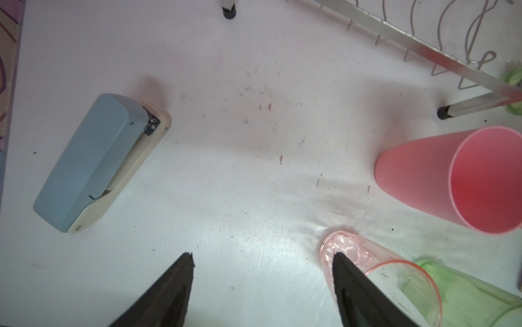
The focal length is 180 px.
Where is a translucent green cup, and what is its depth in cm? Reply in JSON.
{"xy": [477, 304], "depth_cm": 17.2}
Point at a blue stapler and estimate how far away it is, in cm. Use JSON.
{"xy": [122, 128], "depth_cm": 16.4}
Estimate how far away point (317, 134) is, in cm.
23.8
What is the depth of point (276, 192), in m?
0.236
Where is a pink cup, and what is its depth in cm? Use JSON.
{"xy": [437, 184], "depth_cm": 14.7}
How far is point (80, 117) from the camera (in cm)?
22.1
